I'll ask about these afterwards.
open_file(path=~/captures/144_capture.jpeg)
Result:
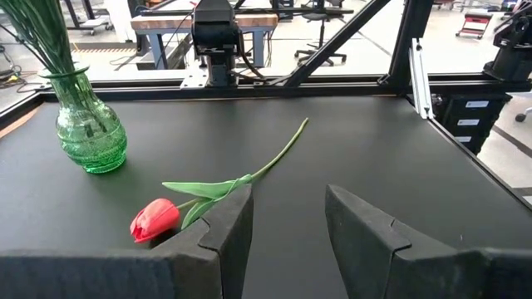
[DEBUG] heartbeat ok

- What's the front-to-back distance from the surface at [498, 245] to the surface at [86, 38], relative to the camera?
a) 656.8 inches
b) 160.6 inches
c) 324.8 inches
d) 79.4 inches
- b
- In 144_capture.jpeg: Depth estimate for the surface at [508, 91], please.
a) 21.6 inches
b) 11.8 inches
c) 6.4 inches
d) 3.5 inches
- a
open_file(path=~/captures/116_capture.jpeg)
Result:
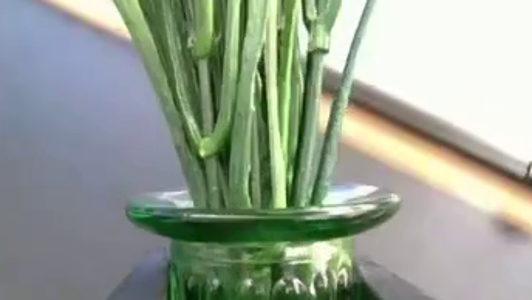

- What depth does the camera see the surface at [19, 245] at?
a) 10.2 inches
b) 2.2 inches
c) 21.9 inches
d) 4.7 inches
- a
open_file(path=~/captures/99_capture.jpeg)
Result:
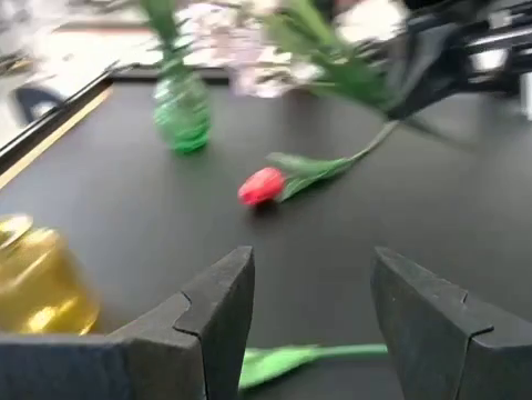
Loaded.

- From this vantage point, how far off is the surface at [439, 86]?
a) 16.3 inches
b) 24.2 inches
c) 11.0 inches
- c
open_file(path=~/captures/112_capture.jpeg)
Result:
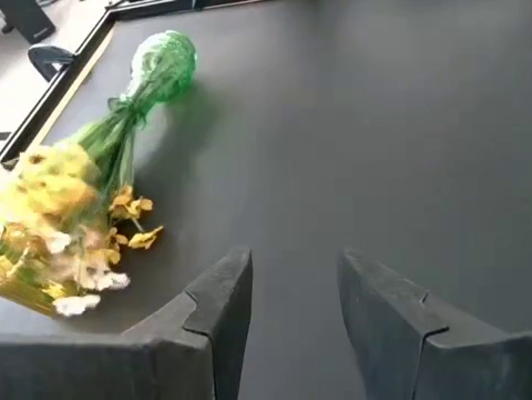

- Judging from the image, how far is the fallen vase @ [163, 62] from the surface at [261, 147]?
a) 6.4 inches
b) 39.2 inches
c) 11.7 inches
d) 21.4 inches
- a
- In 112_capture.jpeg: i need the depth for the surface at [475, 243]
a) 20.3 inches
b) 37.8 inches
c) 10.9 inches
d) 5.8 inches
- c
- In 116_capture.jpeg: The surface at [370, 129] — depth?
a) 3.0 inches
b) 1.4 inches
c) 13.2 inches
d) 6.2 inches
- c
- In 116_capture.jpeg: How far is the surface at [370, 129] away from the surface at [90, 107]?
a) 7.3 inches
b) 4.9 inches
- a
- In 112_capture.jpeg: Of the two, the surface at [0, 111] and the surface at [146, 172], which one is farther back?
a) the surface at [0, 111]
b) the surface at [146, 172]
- a
